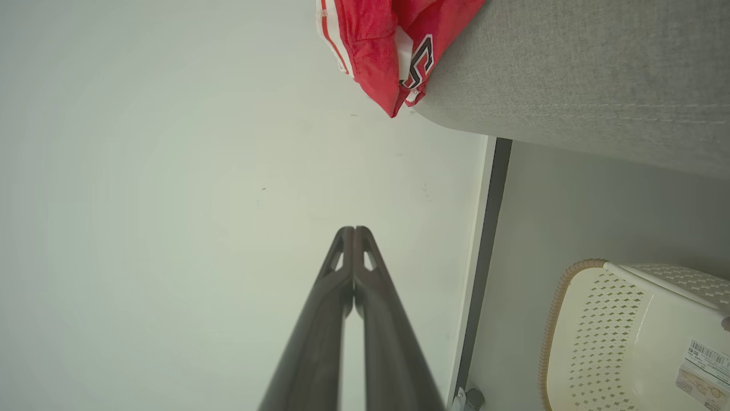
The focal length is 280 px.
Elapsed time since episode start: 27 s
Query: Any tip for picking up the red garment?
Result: Pinch a loose fold of the fabric and lift it gently clear of the grey upholstery.
Query: In this image, is the spot at x=623, y=89 over 24 cm away from the camera?
Result: no
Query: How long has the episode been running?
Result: 27 seconds
Query: Distance of the dark white-edged numeral at pixel x=422, y=63 from the lens?
Result: It's roughly 23.1 cm from the lens.
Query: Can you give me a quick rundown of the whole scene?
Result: The view looks sideways, with a pale wall filling the left and a grey floor on the right. A red garment with white and black details lies on grey fabric furniture at the top, and a cream perforated basket is at the lower right. Dark gripper jaws reach in from the bottom.
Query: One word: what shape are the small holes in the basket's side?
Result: Oval
